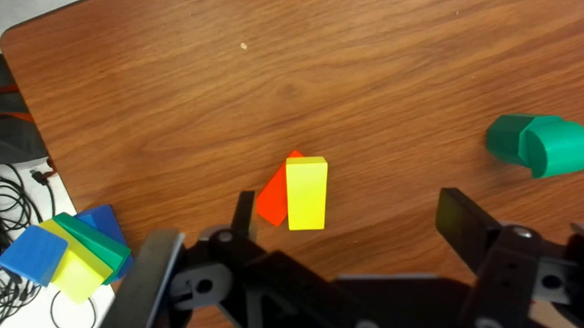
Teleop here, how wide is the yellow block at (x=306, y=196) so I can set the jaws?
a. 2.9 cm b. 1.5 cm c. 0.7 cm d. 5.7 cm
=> a
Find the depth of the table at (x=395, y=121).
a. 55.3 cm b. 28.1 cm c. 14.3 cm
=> b
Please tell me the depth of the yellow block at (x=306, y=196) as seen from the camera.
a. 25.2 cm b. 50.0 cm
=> a
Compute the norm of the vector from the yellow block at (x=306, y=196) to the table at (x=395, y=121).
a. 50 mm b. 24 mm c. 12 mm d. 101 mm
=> d
